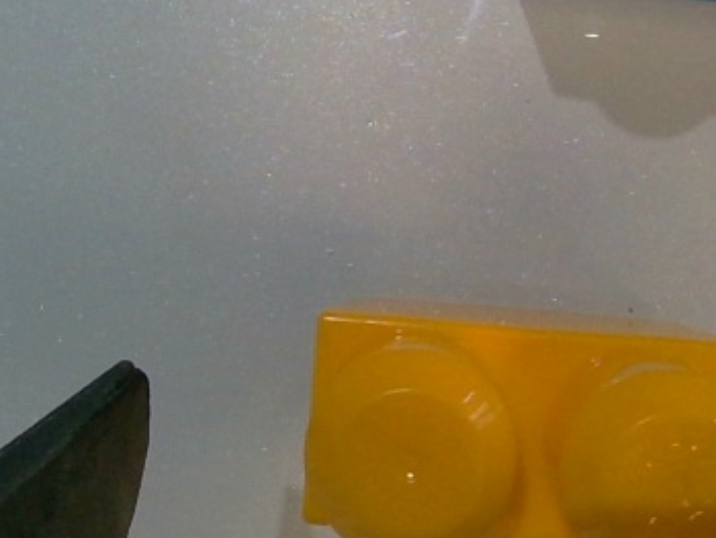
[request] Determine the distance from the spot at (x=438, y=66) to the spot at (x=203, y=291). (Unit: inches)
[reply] ~2.5 in
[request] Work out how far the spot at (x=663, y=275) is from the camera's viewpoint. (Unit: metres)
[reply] ~0.154 m
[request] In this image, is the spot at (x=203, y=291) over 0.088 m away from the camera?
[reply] yes
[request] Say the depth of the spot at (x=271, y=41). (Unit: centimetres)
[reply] ~16.3 cm
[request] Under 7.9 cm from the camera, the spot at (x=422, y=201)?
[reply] no
